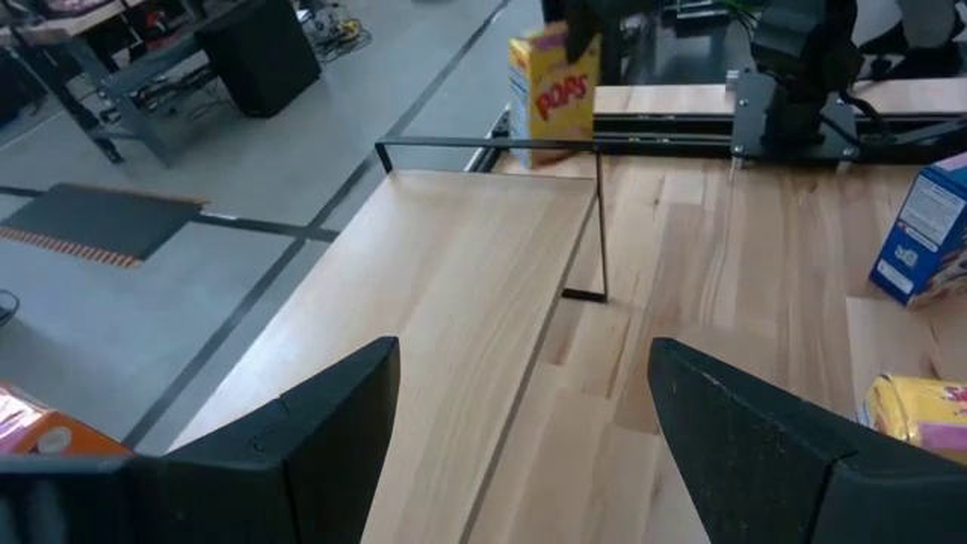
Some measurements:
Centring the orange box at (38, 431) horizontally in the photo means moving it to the right.
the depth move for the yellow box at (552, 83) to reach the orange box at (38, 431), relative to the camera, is closer
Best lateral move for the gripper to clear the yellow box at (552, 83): left.
